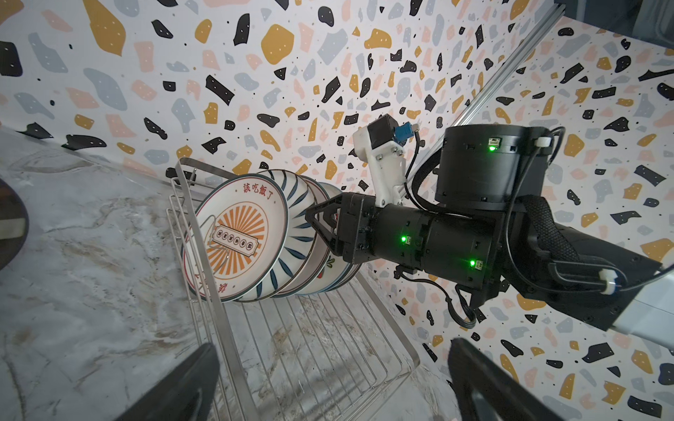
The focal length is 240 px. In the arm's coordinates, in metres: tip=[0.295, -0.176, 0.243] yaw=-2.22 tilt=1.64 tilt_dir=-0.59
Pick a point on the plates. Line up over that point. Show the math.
Plates: pixel (240, 233)
Where the gripper would land: below the picture
Error right in the picture ≈ -0.069 m
Error up in the picture ≈ 0.250 m
Picture right, in the arm's axes = (cos(yaw), sin(yaw)) = (cos(-2.22), sin(-2.22)) = (-0.605, -0.797)
Picture up, in the arm's axes = (-sin(yaw), cos(yaw)) = (0.797, -0.605)
Move = error right × picture right + error up × picture up = -0.069 × (-0.605, -0.797) + 0.250 × (0.797, -0.605) = (0.241, -0.096) m
Target = tip + move = (0.295, -0.176) + (0.241, -0.096) = (0.536, -0.272) m
Length of the move = √(0.241² + (-0.096)²) = 0.259 m
Lined up before moving (within 0.02 m)? 0.259 ≥ 0.02, so no
